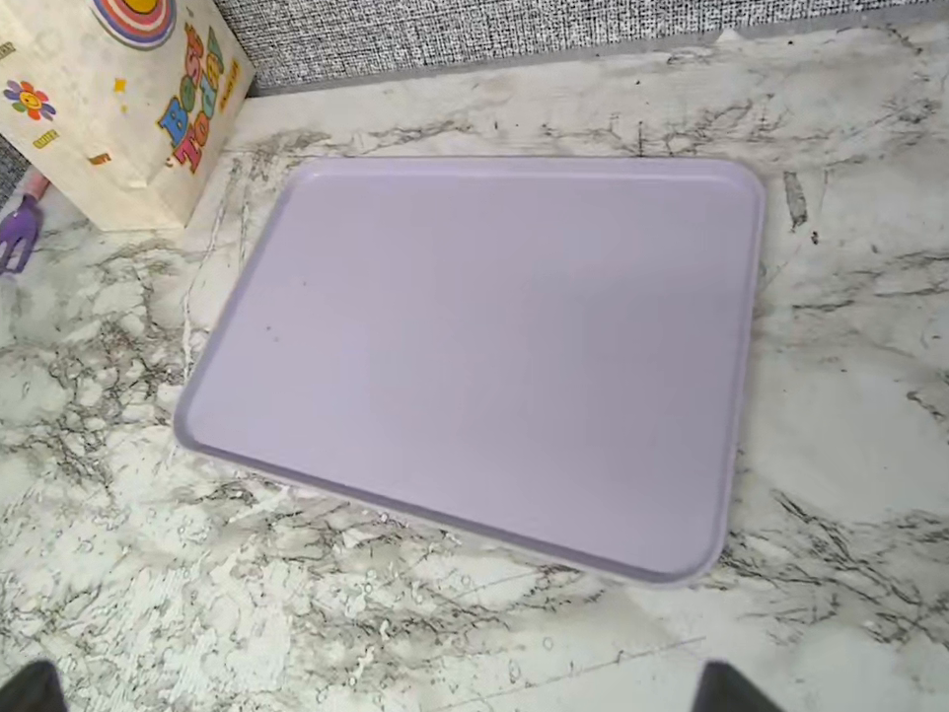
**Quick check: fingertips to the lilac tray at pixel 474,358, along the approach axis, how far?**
Roughly 33.0 cm.

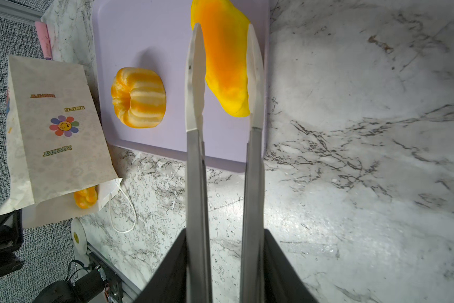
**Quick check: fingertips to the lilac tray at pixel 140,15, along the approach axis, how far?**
Roughly 28.7 cm.

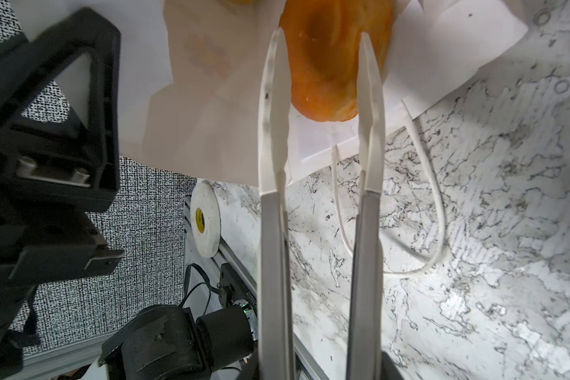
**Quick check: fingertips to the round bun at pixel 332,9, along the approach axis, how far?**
Roughly 11.2 cm.

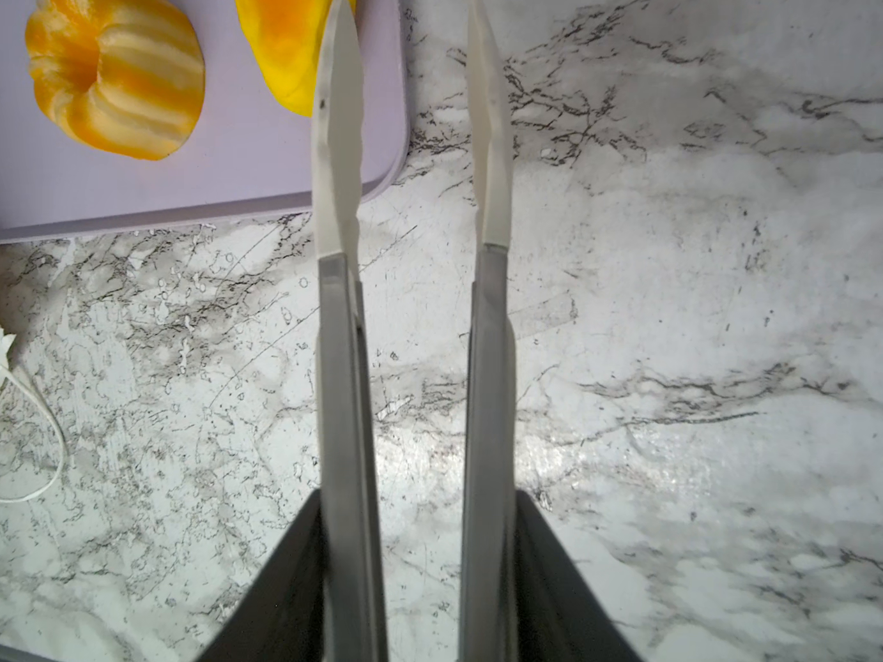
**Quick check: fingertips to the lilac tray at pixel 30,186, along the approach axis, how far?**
Roughly 24.6 cm.

